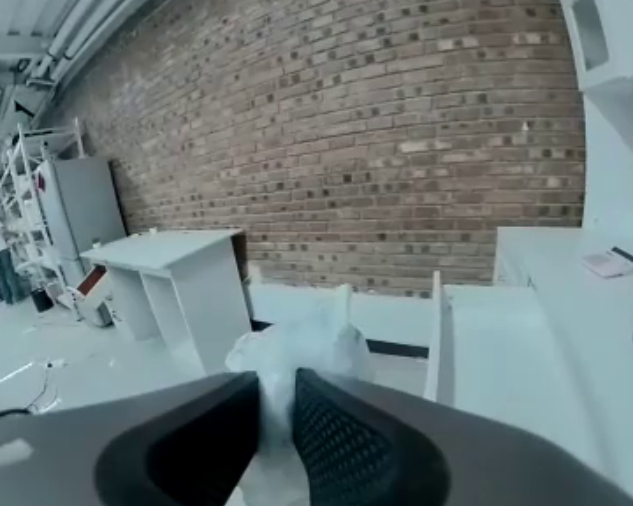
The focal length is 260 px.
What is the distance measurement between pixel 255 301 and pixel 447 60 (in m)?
1.724

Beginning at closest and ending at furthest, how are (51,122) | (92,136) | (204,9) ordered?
(204,9), (92,136), (51,122)

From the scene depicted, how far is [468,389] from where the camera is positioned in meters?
0.482

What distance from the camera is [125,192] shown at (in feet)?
6.707

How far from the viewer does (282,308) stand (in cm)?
171.7

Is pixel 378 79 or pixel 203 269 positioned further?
pixel 203 269

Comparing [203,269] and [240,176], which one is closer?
[203,269]

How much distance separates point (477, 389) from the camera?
0.475 metres

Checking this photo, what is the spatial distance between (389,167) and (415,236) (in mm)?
348

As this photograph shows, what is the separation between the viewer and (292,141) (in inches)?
52.04

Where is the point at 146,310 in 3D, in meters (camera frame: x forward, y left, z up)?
(1.726, 1.254, -0.437)

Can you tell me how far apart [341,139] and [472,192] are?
64.1 centimetres

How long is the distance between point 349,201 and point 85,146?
2.863 m

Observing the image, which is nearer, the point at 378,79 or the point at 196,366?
the point at 378,79

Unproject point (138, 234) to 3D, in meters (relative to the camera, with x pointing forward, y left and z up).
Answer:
(2.024, 1.558, 0.160)

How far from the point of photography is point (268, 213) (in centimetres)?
153.5

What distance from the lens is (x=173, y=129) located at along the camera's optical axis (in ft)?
5.197

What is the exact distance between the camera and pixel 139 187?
1.933 meters

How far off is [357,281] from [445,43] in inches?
48.03

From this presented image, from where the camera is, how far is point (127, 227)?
86.85 inches

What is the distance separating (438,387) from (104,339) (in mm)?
2413

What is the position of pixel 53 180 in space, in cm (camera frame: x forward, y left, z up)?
(148.2, 206.7, 58.4)

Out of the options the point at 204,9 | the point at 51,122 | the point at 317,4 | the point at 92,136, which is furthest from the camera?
the point at 51,122
